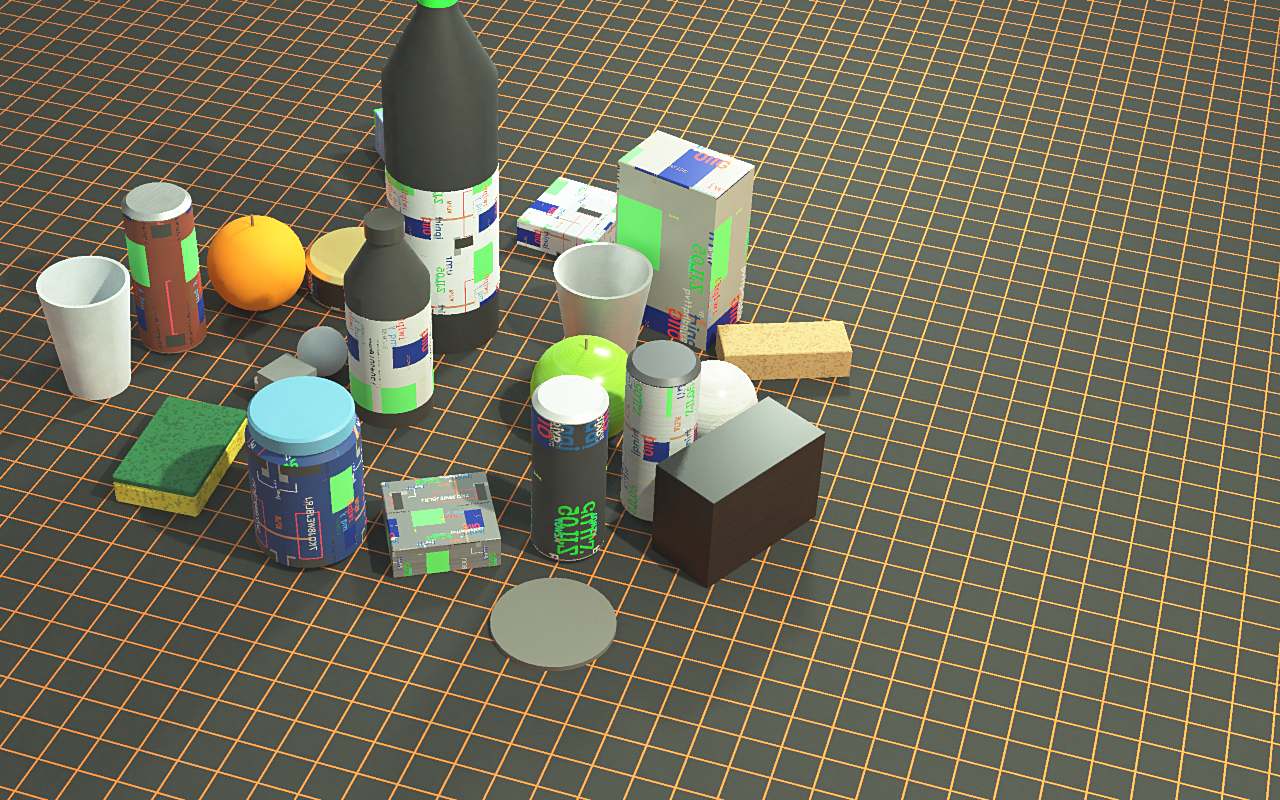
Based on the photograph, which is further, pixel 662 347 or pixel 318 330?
pixel 318 330

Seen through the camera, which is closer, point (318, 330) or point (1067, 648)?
point (1067, 648)

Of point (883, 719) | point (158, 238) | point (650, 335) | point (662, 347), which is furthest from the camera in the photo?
point (650, 335)

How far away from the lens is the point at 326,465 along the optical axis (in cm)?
136.6

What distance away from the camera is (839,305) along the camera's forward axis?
170.2 cm

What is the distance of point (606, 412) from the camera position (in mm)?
1373

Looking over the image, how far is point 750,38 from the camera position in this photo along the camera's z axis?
2.07 m

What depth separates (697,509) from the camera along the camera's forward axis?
1.39 metres

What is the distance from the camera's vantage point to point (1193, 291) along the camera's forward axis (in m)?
1.74

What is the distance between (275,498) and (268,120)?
2.055ft

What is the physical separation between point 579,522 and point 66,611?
0.36 metres

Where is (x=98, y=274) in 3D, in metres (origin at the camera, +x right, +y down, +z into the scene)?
(-0.419, -0.097, 1.556)

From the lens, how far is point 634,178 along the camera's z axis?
5.210ft

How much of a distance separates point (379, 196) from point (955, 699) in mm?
745

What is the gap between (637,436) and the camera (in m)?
1.43

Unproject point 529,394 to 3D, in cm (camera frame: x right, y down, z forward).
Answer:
(-8.7, -0.4, 159.1)

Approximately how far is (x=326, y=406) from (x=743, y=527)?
30.3 cm

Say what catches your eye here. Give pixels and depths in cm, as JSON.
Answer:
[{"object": "box", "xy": [687, 233], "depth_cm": 158.7}]
